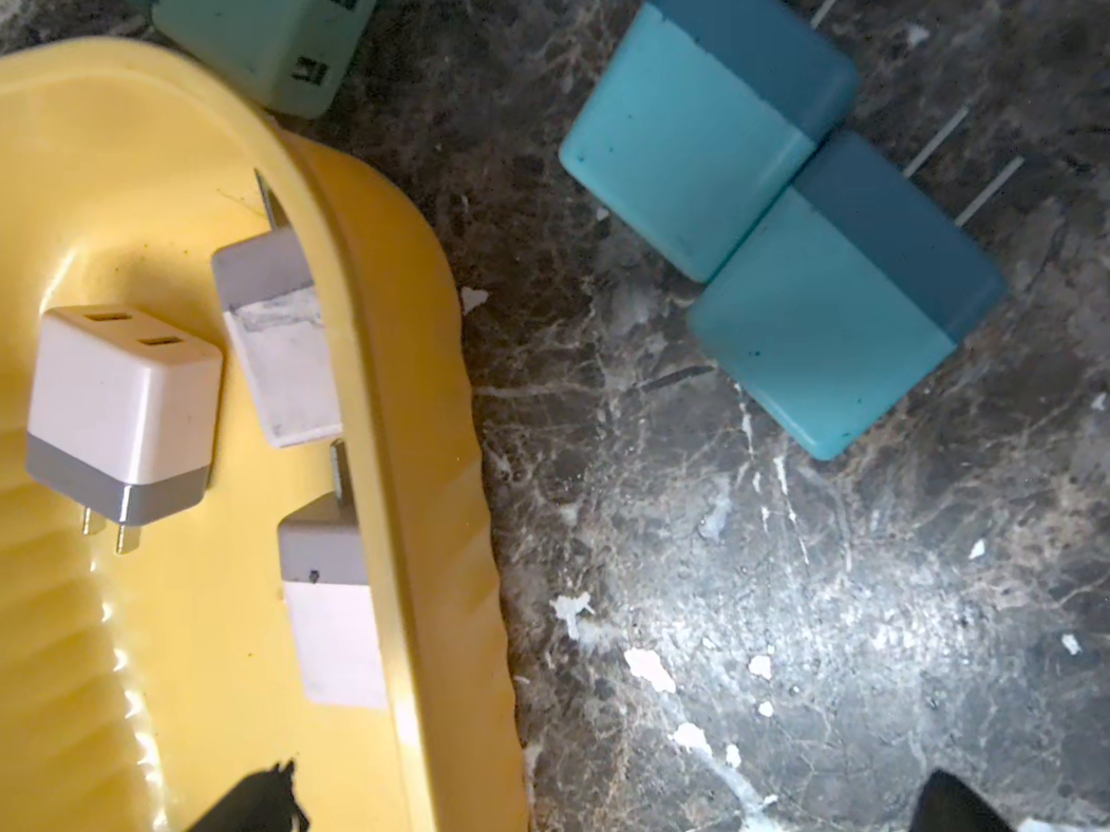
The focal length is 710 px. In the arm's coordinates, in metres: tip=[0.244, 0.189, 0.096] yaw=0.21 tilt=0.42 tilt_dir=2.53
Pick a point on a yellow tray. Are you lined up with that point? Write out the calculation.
Yellow tray: pixel (58, 686)
Spot straight below the gripper: (700, 555)
Offset right in the picture ≈ -0.194 m
Offset up in the picture ≈ -0.055 m
Picture right, in the arm's axes = (cos(yaw), sin(yaw)) = (cos(0.21), sin(0.21)) = (0.978, 0.208)
Picture up, in the arm's axes = (-sin(yaw), cos(yaw)) = (-0.208, 0.978)
Move = offset right × picture right + offset up × picture up = -0.194 × (0.978, 0.208) + (-0.055) × (-0.208, 0.978) = (-0.178, -0.094) m
Target = tip + move = (0.244, 0.189) + (-0.178, -0.094) = (0.066, 0.095) m
Distance to move = √((-0.178)² + (-0.094)²) = 0.201 m
Lined up (within 0.02 m)? 0.201 ≥ 0.02, so no
